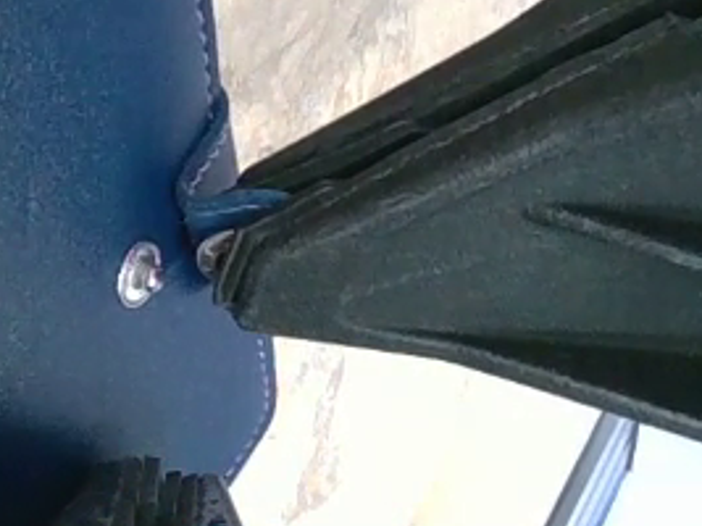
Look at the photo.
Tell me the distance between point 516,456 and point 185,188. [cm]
Close to 37.6 cm.

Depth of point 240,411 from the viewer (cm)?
Estimated at 16.5 cm.

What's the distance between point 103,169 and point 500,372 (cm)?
Roughly 6.0 cm.

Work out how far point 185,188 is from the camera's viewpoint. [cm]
13.7 cm.

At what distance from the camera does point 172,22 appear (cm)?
It's 12.7 cm away.

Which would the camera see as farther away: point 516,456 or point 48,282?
My answer is point 516,456.

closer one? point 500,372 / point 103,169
Point 103,169 sits closer.

